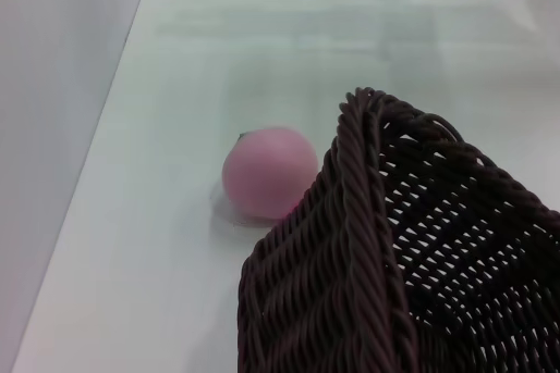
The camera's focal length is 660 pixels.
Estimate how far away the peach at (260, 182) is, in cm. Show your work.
Physical span ≈ 6.6 cm
Edge pixels: (241, 211), (296, 131)
Span in the image = √((296 - 241)² + (211 - 131)²) = 97 px
Distance from the camera = focal length × physical span / span in the image = 660 × 6.6 / 97 = 44.9 cm
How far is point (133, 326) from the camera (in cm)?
40.7
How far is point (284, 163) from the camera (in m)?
0.43
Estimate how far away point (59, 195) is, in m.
0.47
